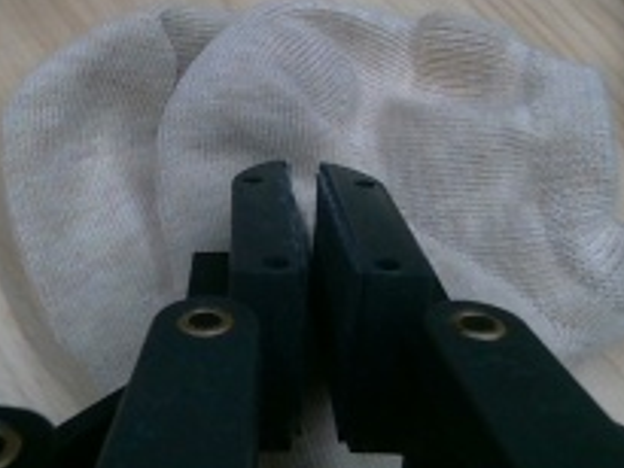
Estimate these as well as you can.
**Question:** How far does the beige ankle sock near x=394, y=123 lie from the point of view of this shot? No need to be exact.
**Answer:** Roughly 11 centimetres from the viewpoint.

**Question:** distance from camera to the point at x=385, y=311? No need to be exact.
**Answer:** Approximately 7 centimetres.

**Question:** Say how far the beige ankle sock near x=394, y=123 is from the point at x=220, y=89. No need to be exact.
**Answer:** Close to 3 centimetres.

